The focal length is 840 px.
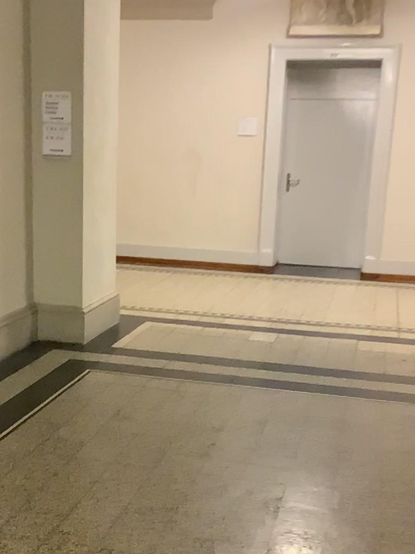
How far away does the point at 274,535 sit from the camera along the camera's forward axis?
318 cm

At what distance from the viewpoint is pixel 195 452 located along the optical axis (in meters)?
3.98

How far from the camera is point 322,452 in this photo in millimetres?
4053

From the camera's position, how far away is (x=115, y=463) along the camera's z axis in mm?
3791
